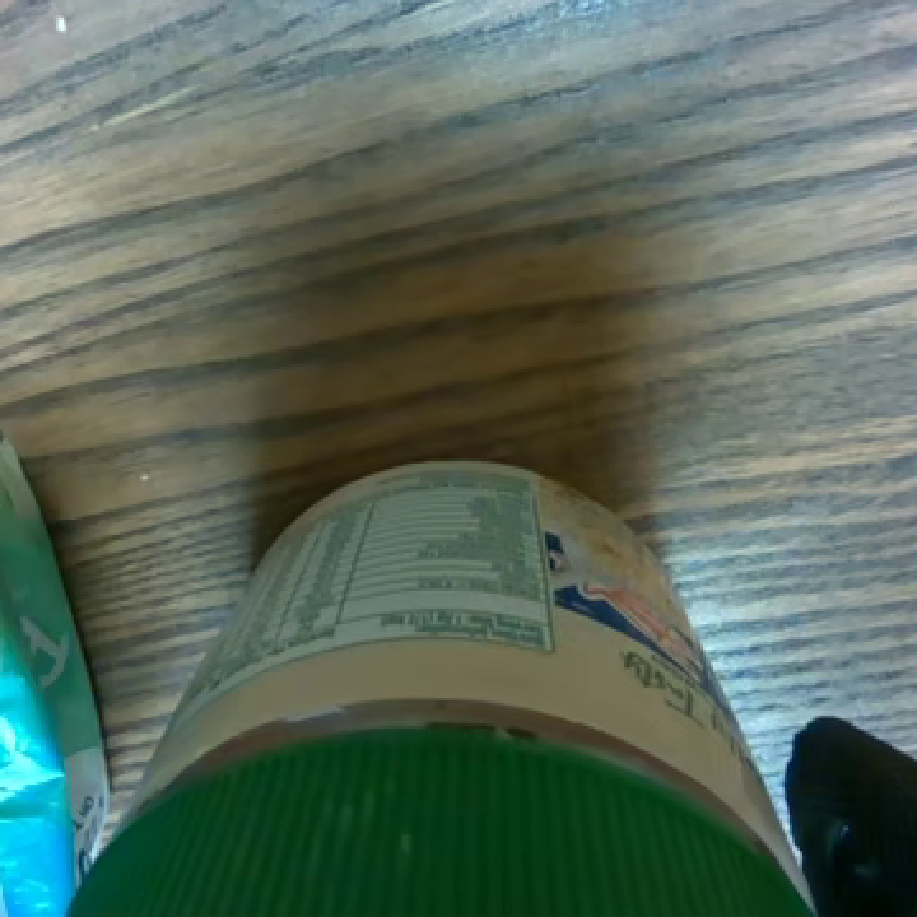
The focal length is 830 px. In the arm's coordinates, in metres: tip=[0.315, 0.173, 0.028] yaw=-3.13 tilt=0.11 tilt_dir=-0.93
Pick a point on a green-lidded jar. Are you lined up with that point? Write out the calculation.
Green-lidded jar: at (457, 750)
Going straight down, the gripper lands at: (409, 605)
Offset right in the picture ≈ 0.007 m
Offset up in the picture ≈ 0.023 m (measured in the arm's xy plane; from this camera angle, the point appears below the landing spot)
Picture right, in the arm's axes = (cos(yaw), sin(yaw)) = (cos(-3.13), sin(-3.13)) = (-1.000, -0.012)
Picture up, in the arm's axes = (-sin(yaw), cos(yaw)) = (0.012, -1.000)
Move = offset right × picture right + offset up × picture up = 0.007 × (-1.000, -0.012) + 0.023 × (0.012, -1.000) = (-0.007, -0.023) m
Target = tip + move = (0.315, 0.173) + (-0.007, -0.023) = (0.308, 0.150) m
Length of the move = √((-0.007)² + (-0.023)²) = 0.024 m
Lined up (within 0.02 m)? 0.024 ≥ 0.02, so no
